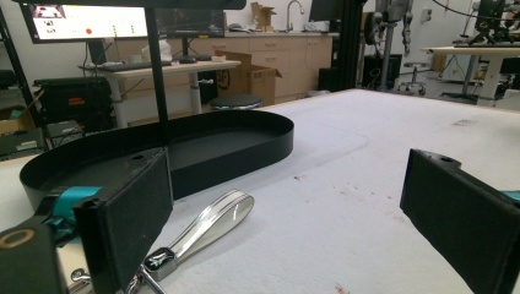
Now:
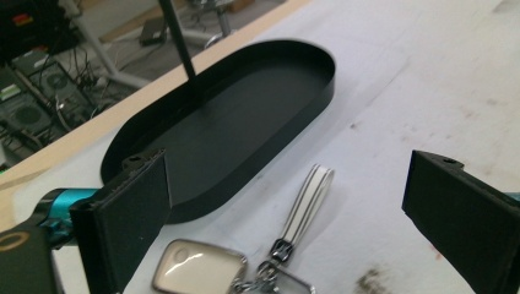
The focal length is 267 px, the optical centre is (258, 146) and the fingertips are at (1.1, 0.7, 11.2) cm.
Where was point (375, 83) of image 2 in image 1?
[331, 153]
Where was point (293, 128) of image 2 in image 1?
[233, 164]
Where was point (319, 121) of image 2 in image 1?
[266, 170]
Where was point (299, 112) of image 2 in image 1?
[241, 149]
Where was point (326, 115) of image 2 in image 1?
[275, 167]
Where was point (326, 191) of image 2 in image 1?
[241, 219]
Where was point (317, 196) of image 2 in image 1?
[222, 216]
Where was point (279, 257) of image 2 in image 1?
[152, 265]
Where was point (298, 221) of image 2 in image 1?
[193, 235]
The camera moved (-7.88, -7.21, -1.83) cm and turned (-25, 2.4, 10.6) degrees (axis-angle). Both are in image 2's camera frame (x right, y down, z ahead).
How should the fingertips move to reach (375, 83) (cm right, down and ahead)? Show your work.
Match in image 1: (331, 153)
Lens distortion: small
Without the rotation = (331, 153) rotated by (25, -2.4, -10.6) degrees = (314, 17)
Shift in y = 17 − 83 = -66 px
Pixels from centre = 17 − 146 = -129 px
Depth = (focal length × move down − pixels from centre × move ahead) ÷ shift = (267 × (-7.21) − (-129) × (-1.83)) ÷ (-66) = (-1925.07 − 236.07) ÷ (-66) = -2161.14 ÷ (-66) = 32.7 cm
Right of the camera ≈ 14.5 cm
Down from the camera ≈ -7.8 cm
Offset = (right, down, depth) − fingertips = (14.5, -7.8, 32.7) − (1.1, 0.7, 11.2) = (13.4, -8.5, 21.5) cm
Is that point where the fingertips would close? no
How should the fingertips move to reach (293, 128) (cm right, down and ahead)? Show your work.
Match in image 1: (233, 164)
Lens distortion: small
Without the rotation = (233, 164) rotated by (25, -2.4, -10.6) degrees = (212, 49)
Shift in x = 212 − 293 = -81 px
Pixels from centre = 212 − 258 = -46 px
Depth = (focal length × move right − pixels from centre × move ahead) ÷ shift = (267 × (-7.88) − (-46) × (-1.83)) ÷ (-81) = (-2103.96 − 84.18) ÷ (-81) = -2188.14 ÷ (-81) = 27.0 cm
Right of the camera = (x − centre x) × depth ÷ focal length = (293 − 258) × 27.0 ÷ 267 = 3.5 cm
Down from the camera = (y − centre y) × depth ÷ focal length = (128 − 146) × 27.0 ÷ 267 = -1.8 cm
Offset = (right, down, depth) − fingertips = (3.5, -1.8, 27.0) − (1.1, 0.7, 11.2) = (2.4, -2.5, 15.8) cm
Is that point where the fingertips would close? no
